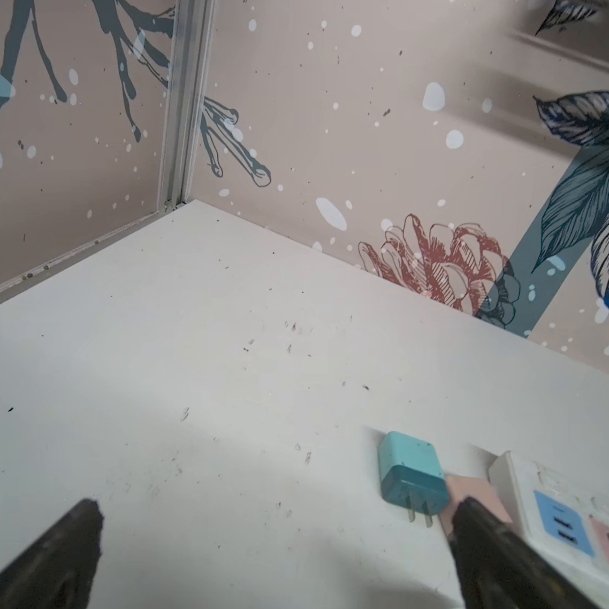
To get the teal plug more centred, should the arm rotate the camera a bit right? yes
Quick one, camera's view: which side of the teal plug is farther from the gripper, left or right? right
